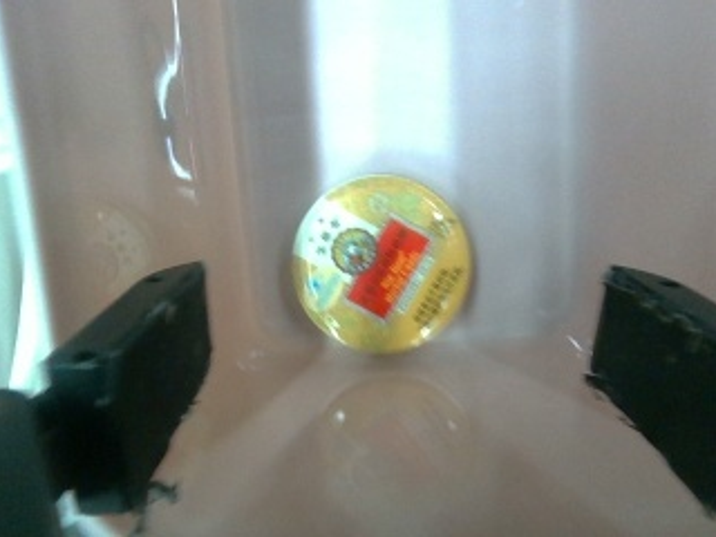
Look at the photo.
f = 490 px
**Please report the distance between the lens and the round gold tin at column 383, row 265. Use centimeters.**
Approx. 19.0 cm

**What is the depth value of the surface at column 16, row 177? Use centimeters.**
Approx. 21.0 cm

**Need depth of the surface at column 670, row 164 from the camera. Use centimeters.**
Approx. 20.3 cm

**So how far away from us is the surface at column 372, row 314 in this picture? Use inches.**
Approx. 7.6 in

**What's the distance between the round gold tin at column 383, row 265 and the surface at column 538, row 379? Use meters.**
Approx. 0.093 m

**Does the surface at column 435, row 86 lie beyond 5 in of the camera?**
Yep

